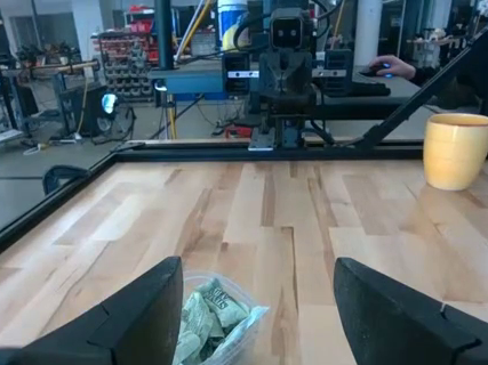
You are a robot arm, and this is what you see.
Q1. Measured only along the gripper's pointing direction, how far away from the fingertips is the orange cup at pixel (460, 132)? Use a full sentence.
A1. The remaining forward travel before the fingers are even with the orange cup at pixel (460, 132) is 14.0 inches.

